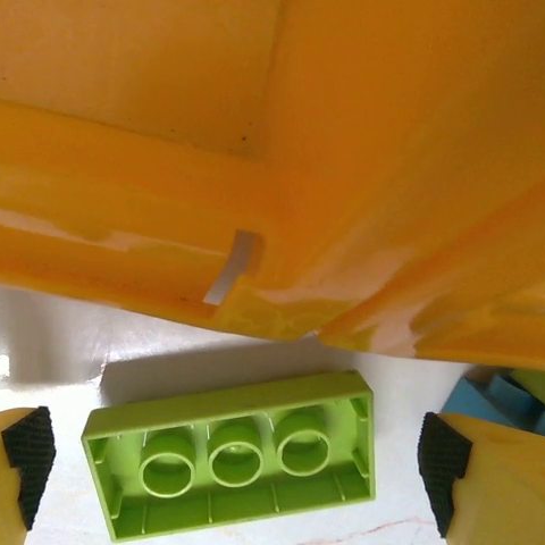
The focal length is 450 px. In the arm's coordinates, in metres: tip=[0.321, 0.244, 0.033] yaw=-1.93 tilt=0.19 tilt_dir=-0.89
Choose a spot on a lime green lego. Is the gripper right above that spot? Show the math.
Lime green lego: pixel (282, 447)
Going straight down, the gripper lands at: (233, 409)
Offset right in the picture ≈ 0.012 m
Offset up in the picture ≈ -0.008 m
Picture right, in the arm's axes = (cos(yaw), sin(yaw)) = (cos(-1.93), sin(-1.93)) = (-0.352, -0.936)
Picture up, in the arm's axes = (-sin(yaw), cos(yaw)) = (0.936, -0.352)
Move = offset right · picture right + offset up · picture up = 0.012 · (-0.352, -0.936) + (-0.008) · (0.936, -0.352) = (-0.012, -0.008) m
New position = tip + move = (0.321, 0.244) + (-0.012, -0.008) = (0.309, 0.236) m
Distance to move = √((-0.012)² + (-0.008)²) = 0.014 m
Lined up (within 0.02 m)? 0.014 < 0.02, so yes
